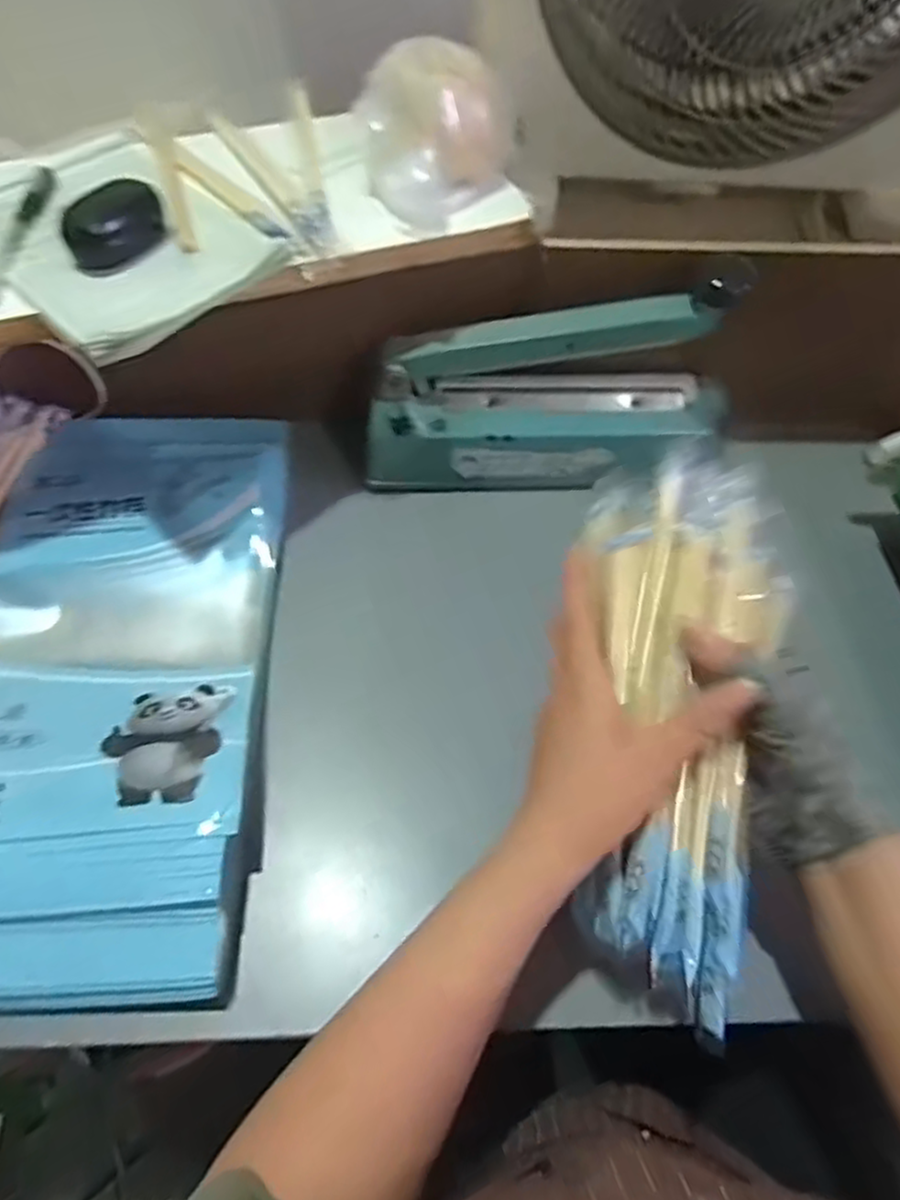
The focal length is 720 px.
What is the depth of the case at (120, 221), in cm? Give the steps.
Endpoints: (67, 248), (160, 201)
Actual size ≈ 6.6 cm
Apparent size = √((160 - 67)² + (248 - 201)²) = 104 px
Distance from the camera = focal length × actual size / apparent size = 720 × 6.6 / 104 = 45.7 cm
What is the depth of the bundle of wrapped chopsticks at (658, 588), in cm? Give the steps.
Endpoints: (717, 441), (705, 1044)
Actual size ≈ 30.7 cm
Apparent size = √((717 - 705)² + (1044 - 441)²) = 603 px
Distance from the camera = focal length × actual size / apparent size = 720 × 30.7 / 603 = 36.7 cm
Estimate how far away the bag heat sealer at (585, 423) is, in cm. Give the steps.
Endpoints: (376, 379), (752, 284)
Actual size ≈ 31.1 cm
Apparent size = √((752 - 376)² + (379 - 284)²) = 388 px
Distance from the camera = focal length × actual size / apparent size = 720 × 31.1 / 388 = 57.7 cm
